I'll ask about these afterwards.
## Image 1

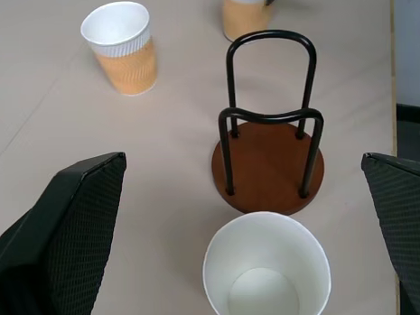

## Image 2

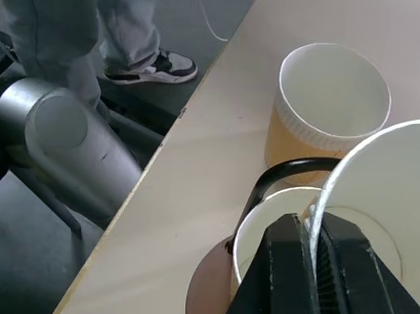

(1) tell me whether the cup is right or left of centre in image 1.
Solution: Left.
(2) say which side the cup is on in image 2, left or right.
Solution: Right.
